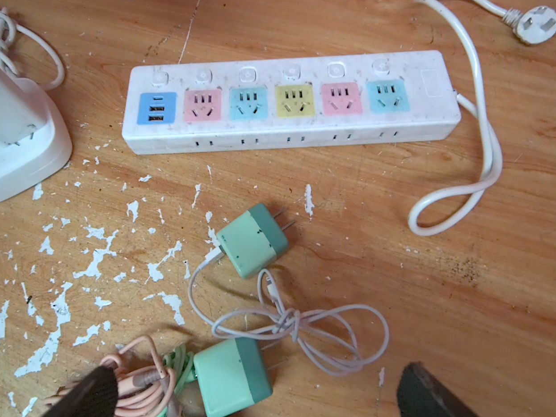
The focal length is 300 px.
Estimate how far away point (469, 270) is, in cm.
24.6
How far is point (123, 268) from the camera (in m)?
0.257
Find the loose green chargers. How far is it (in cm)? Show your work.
Location: (233, 384)
Opposite edges: (199, 387), (264, 367)
Apparent size = sqrt((264 - 199)^2 + (387 - 367)^2) = 68 px
Physical size: about 4.5 cm
Depth = focal length * physical size / apparent size = 300 * 4.5 / 68 = 19.9 cm
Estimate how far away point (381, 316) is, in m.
0.234
